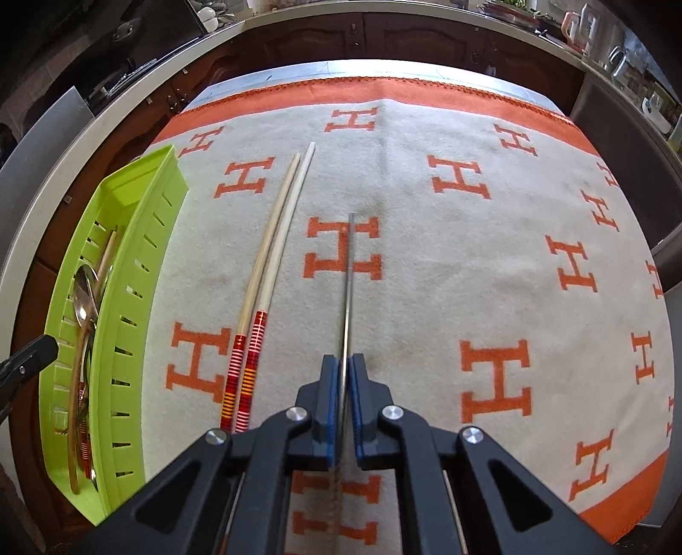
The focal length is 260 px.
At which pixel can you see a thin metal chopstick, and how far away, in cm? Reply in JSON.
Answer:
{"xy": [350, 273], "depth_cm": 14.9}

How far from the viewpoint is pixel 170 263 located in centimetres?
16.7

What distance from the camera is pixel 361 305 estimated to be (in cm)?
14.1

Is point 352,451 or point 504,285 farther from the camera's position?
point 504,285

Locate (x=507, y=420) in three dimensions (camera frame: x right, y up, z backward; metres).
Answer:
(0.090, -0.068, -0.108)

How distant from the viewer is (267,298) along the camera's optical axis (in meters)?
0.145

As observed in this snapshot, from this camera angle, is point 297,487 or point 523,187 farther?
point 523,187

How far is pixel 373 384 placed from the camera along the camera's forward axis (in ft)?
0.329

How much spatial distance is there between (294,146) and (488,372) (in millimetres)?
225

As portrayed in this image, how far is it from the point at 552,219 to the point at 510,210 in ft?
0.146

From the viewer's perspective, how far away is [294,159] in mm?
192

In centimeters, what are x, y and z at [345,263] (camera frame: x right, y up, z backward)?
(0.2, 1.8, -15.2)

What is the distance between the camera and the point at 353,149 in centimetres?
19.3

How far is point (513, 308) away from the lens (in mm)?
132

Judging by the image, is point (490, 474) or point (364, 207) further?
point (364, 207)

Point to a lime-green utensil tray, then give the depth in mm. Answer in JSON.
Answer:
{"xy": [127, 299], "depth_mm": 128}

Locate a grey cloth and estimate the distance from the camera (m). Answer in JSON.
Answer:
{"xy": [489, 265], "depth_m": 0.143}

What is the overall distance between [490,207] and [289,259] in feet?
0.479

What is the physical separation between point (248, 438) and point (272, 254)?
114mm

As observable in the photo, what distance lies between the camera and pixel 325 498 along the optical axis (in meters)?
0.102
